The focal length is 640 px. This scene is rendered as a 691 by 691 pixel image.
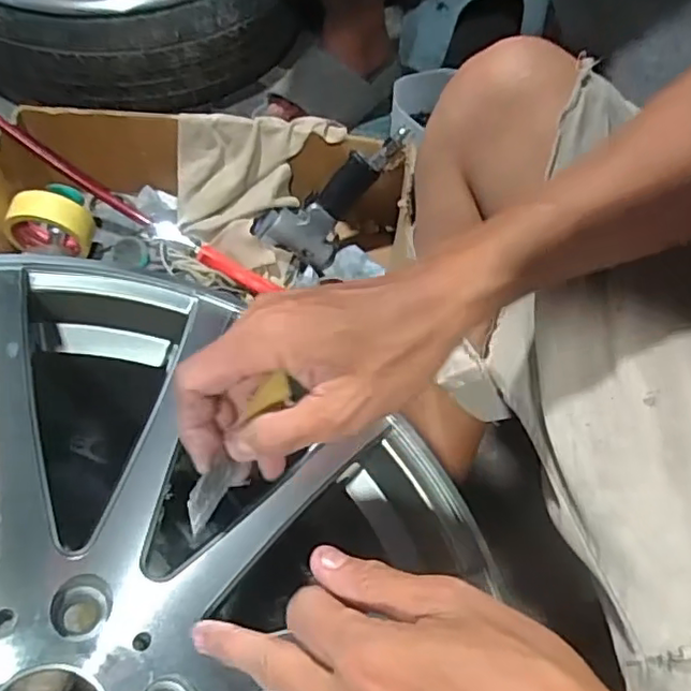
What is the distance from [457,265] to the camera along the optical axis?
30.1 centimetres

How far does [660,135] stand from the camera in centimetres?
31.3

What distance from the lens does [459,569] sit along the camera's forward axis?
0.387m

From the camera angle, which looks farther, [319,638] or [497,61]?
[497,61]

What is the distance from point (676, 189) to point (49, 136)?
0.738 m

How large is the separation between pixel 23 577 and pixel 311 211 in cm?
55.4

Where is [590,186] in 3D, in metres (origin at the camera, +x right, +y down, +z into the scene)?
(0.117, -0.076, 0.308)

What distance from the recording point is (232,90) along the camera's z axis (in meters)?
0.995

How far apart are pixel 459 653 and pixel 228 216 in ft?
2.156

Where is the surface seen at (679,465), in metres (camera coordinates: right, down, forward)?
(0.163, 0.058, 0.314)

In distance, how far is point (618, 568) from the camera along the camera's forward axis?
305mm

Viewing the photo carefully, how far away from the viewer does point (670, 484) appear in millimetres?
308

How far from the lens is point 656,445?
32.2cm

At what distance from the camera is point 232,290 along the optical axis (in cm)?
77.8

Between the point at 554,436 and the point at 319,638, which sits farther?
the point at 554,436

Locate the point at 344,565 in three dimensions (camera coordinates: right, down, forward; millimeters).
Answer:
(0, 98, 286)

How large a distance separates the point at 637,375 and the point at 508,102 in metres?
0.187

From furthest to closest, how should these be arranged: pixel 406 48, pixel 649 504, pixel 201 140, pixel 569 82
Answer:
1. pixel 406 48
2. pixel 201 140
3. pixel 569 82
4. pixel 649 504

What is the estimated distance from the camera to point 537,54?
1.352 feet

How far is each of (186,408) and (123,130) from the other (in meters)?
0.598

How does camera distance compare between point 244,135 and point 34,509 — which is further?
point 244,135

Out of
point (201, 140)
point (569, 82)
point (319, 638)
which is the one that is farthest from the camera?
point (201, 140)

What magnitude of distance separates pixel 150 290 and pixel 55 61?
25.49 inches
